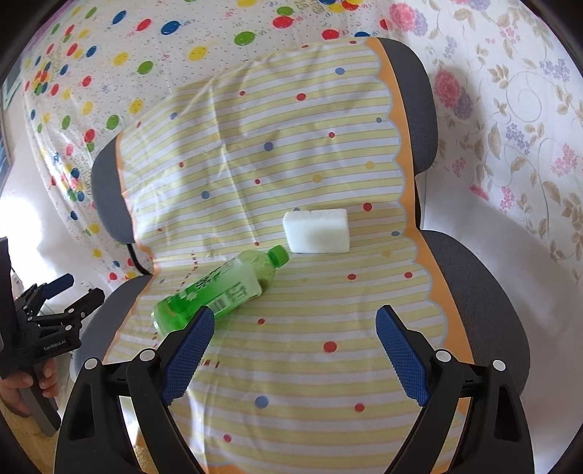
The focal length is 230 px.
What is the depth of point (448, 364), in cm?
6.2
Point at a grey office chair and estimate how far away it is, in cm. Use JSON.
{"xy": [485, 292], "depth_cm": 20.8}
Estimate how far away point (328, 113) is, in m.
0.301
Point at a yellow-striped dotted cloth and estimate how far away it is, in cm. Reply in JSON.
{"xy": [277, 175], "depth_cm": 35.5}
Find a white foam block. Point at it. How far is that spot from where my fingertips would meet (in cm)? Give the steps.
Where the fingertips would meet: pixel (295, 310), depth ≈ 12.9 cm
White foam block: pixel (316, 230), depth ≈ 34.8 cm
Forward = object depth - fingertip depth = 34.8 - 12.9 = 21.9 cm
Right of the fingertips ≈ 3.4 cm
Down from the fingertips ≈ -6.4 cm
Straight-line distance = sqrt(forward^2 + right^2 + down^2) = sqrt(21.9^2 + 3.4^2 + (-6.4)^2) = 23.1 cm
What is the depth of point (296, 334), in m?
0.264
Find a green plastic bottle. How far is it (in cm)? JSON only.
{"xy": [219, 288], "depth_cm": 27.5}
